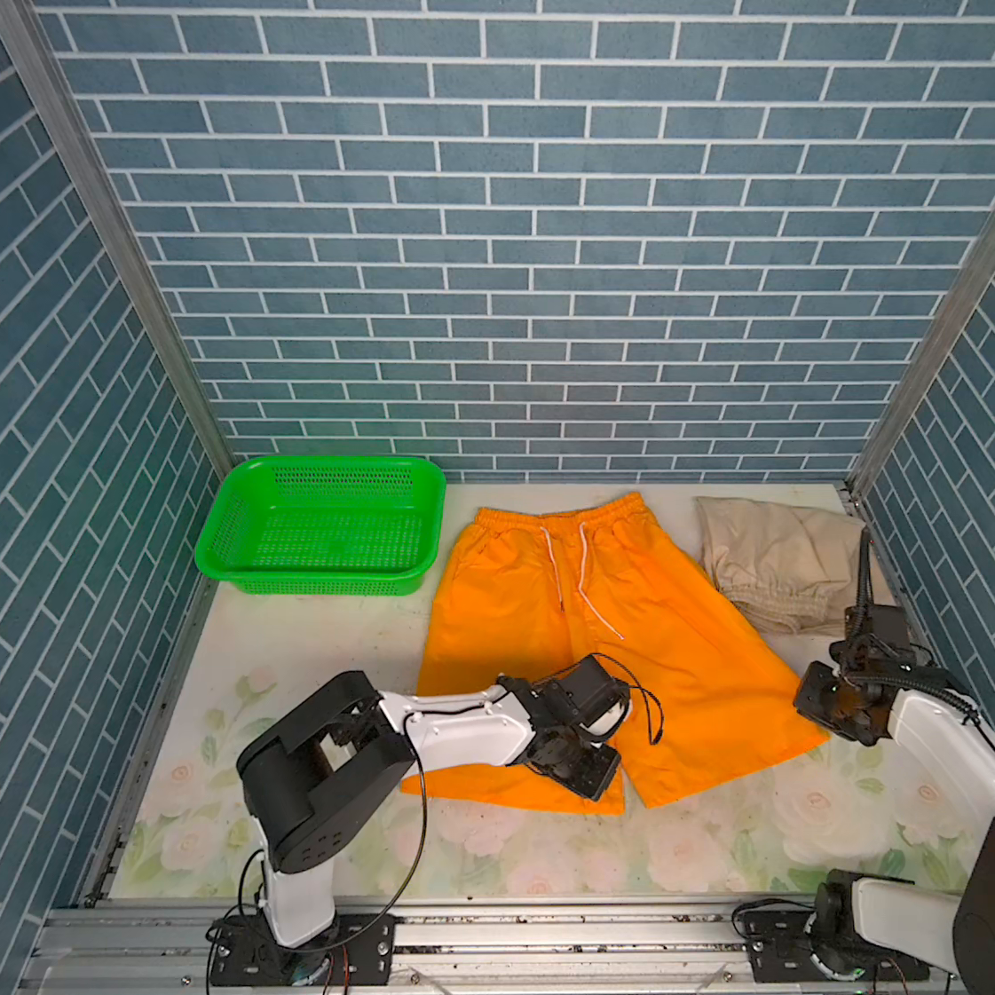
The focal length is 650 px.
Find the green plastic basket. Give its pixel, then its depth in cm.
(289, 525), 118.2 cm
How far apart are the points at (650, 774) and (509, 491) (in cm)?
58.6
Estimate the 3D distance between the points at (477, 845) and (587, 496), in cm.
65.6
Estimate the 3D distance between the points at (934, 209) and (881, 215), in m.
0.068
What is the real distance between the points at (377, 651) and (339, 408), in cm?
44.1
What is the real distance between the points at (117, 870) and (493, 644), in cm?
56.4
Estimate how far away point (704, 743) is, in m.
0.910
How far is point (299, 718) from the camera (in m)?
0.507
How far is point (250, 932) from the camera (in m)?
0.756
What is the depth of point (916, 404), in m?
1.119
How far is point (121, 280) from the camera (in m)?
0.941
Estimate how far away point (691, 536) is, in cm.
117.1
